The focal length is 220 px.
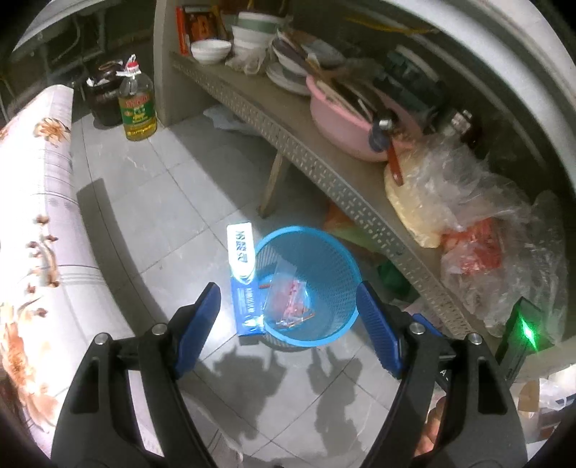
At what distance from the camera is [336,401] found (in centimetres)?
50.2

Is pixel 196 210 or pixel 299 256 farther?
pixel 196 210

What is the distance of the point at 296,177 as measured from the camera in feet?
2.805

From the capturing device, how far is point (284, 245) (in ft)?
1.709

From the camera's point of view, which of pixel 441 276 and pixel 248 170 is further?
pixel 248 170

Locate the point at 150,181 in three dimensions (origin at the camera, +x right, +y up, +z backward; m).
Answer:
(-0.504, 0.175, -0.676)

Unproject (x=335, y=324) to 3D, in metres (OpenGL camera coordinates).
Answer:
(0.100, -0.206, -0.441)

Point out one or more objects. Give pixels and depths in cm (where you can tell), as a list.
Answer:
- long blue-and-white toothpaste carton [243,277]: 39.1 cm
- red-and-green label [139,108]: 62.9 cm
- grey tiled floor [173,173]: 71.9 cm
- perforated grey shelf [324,173]: 40.1 cm
- round blue plastic mesh wastebasket [324,252]

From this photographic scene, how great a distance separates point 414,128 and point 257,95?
376mm

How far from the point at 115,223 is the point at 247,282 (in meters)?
0.538

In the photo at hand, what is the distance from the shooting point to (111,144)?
2.279 feet

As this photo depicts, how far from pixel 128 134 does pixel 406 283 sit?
124.9 centimetres

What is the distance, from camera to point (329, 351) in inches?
22.73

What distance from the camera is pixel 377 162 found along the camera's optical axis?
0.432 metres

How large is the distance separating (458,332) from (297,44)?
0.693 metres

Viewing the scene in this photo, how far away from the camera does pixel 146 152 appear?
0.728 meters

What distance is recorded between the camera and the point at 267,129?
443 mm

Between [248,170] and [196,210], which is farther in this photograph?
[248,170]
